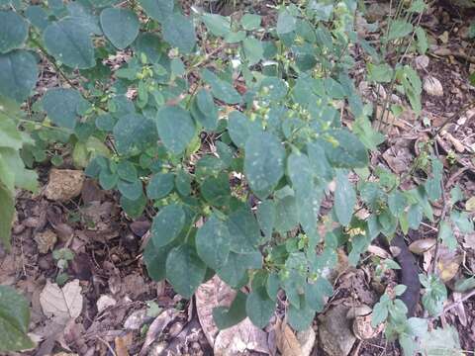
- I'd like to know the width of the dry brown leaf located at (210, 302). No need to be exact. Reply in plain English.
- A grasp on the dry brown leaf located at (210, 302) requires a jaw opening of about 44 millimetres.
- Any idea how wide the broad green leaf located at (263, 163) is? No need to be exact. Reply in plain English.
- The breadth of the broad green leaf located at (263, 163) is about 36 millimetres.
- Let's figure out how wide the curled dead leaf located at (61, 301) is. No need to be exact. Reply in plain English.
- The width of the curled dead leaf located at (61, 301) is 55 millimetres.
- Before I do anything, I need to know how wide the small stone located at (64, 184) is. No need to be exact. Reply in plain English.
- The width of the small stone located at (64, 184) is 46 millimetres.
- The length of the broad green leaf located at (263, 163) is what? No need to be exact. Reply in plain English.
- The physical length of the broad green leaf located at (263, 163) comes to roughly 59 millimetres.
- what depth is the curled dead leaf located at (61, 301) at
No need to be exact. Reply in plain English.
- In camera coordinates, the curled dead leaf located at (61, 301) has a depth of 1020 millimetres.
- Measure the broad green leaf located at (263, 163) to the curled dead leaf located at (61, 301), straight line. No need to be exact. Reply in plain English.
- The estimated distance from the curled dead leaf located at (61, 301) to the broad green leaf located at (263, 163) is 444 millimetres.
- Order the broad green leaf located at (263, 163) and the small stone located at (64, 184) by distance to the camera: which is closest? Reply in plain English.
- Of the broad green leaf located at (263, 163) and the small stone located at (64, 184), nearest the camera position is the broad green leaf.
